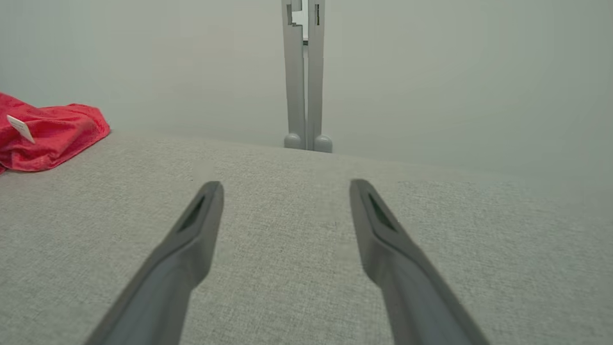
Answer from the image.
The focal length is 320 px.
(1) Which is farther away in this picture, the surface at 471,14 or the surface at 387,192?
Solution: the surface at 471,14
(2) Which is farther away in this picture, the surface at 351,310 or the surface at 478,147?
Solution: the surface at 478,147
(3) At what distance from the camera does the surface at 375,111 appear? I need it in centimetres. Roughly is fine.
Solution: 63 cm
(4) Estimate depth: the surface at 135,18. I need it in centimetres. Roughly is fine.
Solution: 64 cm
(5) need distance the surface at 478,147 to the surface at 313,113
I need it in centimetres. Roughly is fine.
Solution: 32 cm
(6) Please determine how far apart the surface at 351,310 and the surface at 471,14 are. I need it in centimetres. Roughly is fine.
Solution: 52 cm
